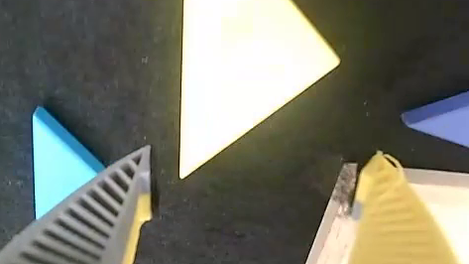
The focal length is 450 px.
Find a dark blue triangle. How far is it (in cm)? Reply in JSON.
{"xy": [467, 120], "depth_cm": 14.2}
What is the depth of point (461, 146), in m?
0.154
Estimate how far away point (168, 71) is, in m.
0.143
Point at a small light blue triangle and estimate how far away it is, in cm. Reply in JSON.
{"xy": [61, 167], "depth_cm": 15.2}
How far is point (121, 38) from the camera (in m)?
0.136
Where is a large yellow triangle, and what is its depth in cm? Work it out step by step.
Location: (239, 48)
Edges: (183, 30), (320, 33)
Apparent span = √((320 - 183)² + (33 - 30)²) = 137 px
Physical span ≈ 4.0 cm
Depth = focal length · physical span / apparent span = 450 · 4.0 / 137 = 13.1 cm
